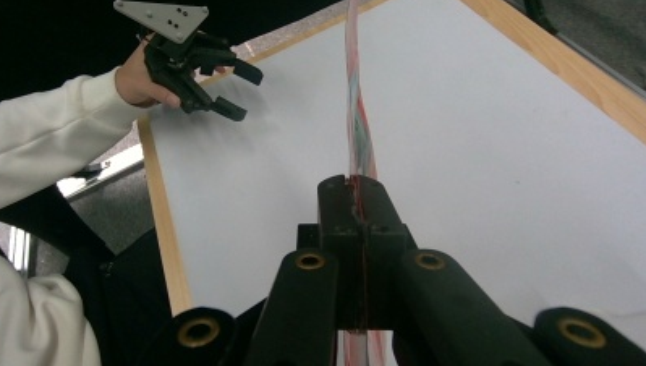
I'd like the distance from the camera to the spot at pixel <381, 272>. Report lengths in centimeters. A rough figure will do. 8 cm
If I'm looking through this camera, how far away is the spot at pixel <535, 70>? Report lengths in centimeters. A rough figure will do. 44 cm
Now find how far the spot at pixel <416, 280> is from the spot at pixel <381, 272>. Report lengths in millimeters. 15 mm
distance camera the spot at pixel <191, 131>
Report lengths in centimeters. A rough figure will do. 50 cm
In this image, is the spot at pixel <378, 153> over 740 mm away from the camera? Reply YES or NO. NO
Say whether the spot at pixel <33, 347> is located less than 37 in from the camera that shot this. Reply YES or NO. YES
